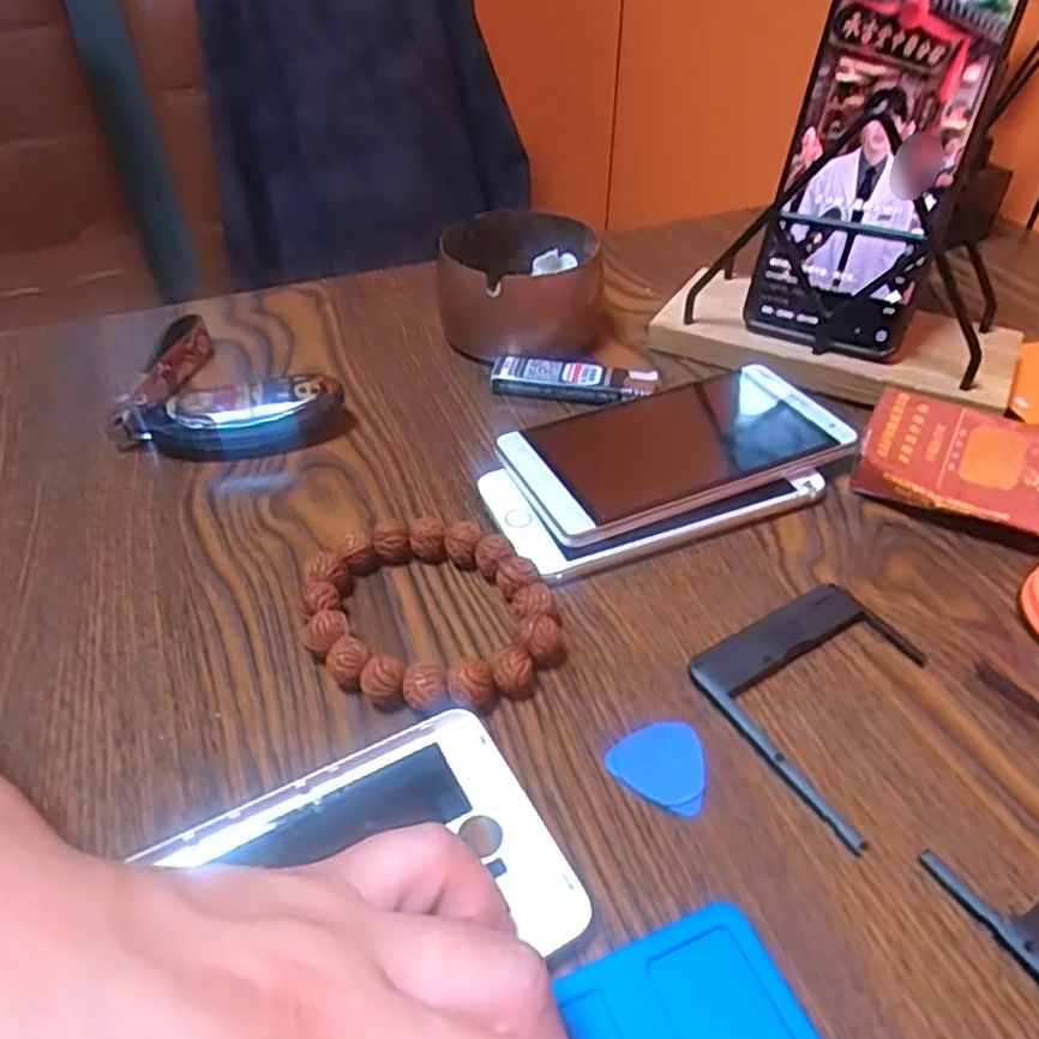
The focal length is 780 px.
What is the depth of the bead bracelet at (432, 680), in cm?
27.2
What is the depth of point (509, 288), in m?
0.379
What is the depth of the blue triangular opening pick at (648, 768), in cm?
23.6
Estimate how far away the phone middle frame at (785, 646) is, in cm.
25.2
